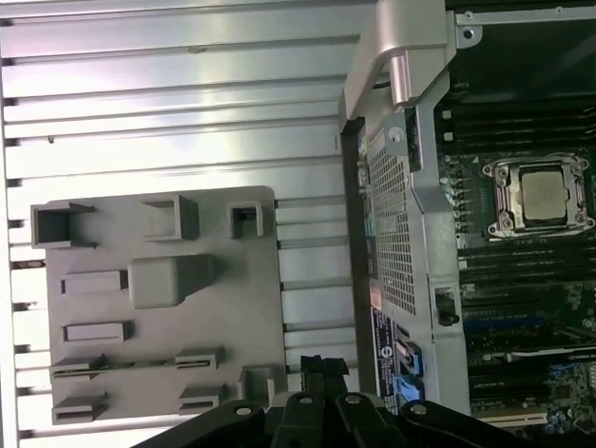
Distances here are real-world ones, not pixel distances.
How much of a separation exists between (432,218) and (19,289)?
0.378 meters

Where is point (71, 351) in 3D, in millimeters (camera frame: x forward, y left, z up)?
(345, 210, -118)

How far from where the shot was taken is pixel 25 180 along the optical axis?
364 mm

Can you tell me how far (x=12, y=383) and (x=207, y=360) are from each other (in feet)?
0.637

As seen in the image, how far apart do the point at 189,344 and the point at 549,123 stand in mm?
398

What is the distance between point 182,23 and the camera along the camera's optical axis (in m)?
0.373

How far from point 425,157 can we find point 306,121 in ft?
0.591

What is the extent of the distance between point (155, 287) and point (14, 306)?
242mm

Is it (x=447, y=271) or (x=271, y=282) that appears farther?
(x=271, y=282)

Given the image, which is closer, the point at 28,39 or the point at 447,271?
the point at 447,271

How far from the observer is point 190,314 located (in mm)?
350

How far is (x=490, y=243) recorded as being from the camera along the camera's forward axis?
347mm

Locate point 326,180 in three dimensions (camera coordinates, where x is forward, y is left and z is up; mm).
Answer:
(366, -28, 42)

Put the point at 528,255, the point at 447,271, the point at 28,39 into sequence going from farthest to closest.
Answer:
1. the point at 28,39
2. the point at 528,255
3. the point at 447,271

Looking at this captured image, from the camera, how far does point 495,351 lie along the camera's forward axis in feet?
0.899

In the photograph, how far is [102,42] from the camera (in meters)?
0.371

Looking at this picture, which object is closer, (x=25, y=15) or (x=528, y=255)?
(x=528, y=255)

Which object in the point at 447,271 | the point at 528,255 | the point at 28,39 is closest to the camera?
the point at 447,271

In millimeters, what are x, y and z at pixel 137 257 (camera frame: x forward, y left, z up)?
(351, 150, -31)

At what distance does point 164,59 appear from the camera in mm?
371

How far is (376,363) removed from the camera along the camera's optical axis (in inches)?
13.41

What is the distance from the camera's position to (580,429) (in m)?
0.336

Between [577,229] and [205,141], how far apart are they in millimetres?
361
